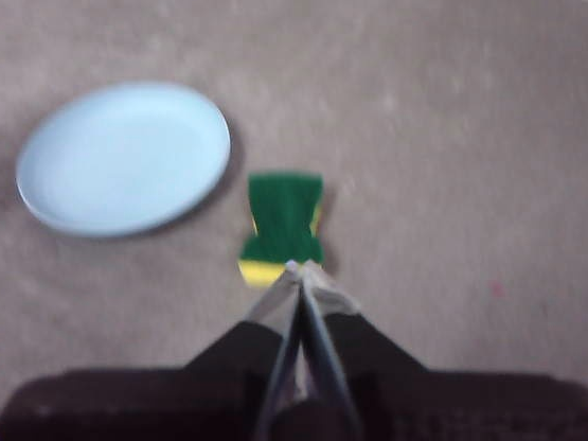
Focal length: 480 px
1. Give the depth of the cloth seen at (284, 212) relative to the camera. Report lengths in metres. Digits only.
0.403
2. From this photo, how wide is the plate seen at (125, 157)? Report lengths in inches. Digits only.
7.7
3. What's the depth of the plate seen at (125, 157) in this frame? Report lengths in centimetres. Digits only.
48.1
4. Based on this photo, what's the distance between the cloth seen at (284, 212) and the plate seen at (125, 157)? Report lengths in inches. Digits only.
7.4
